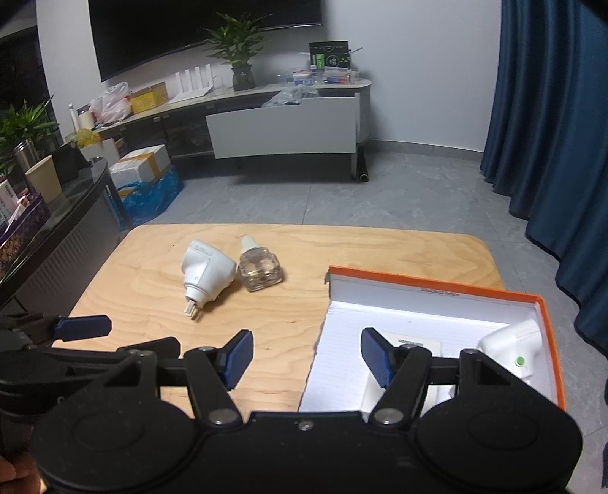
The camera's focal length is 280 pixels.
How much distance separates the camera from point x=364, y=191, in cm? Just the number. 118.0
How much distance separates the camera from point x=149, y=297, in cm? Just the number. 32.2
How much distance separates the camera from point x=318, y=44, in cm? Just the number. 102.6
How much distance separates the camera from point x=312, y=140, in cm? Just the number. 102.7
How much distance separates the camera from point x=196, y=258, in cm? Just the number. 28.6
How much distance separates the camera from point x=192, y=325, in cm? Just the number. 28.9
